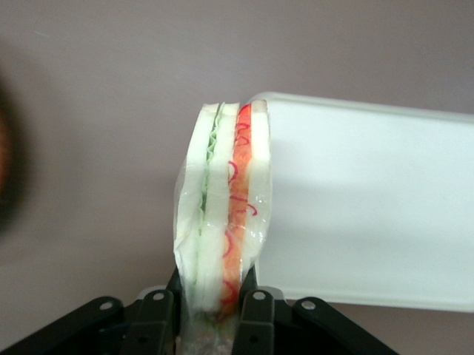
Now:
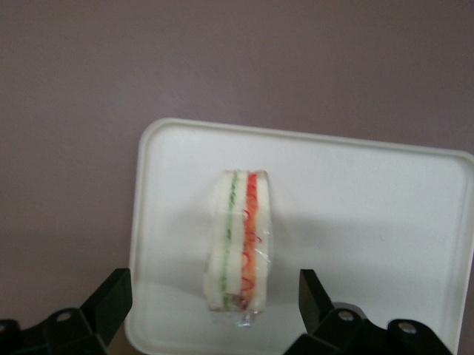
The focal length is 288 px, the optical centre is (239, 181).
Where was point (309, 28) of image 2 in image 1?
[400, 12]
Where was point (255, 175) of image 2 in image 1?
moved
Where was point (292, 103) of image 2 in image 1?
[378, 82]
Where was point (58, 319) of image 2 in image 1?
on the gripper
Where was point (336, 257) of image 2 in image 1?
[405, 216]
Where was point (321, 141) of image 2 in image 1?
[401, 117]
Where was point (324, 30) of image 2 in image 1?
[412, 14]
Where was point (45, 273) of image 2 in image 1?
[160, 231]
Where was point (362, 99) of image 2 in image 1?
[440, 79]
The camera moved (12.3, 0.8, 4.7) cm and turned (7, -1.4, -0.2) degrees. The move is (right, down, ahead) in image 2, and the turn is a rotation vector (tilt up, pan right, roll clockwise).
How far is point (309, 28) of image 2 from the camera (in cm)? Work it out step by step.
Same point in image 1: (400, 12)
Lens distortion: small
With the camera's turn undone = (400, 12) rotated by (-7, 1.4, 0.2) degrees = (400, 55)
Parallax in x = 400 − 309 = 91 px
Pixels from centre = 400 − 239 = 161 px
Depth = (focal length × move right − pixels from centre × move ahead) ÷ parallax = (288 × 12.3 − 161 × 4.7) ÷ 91 = (3542.4 − 756.7) ÷ 91 = 2785.7 ÷ 91 = 30.6 cm
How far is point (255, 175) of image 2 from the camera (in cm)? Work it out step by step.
Same point in image 1: it moved, so can't triangulate
Depth ≈ 28.3 cm
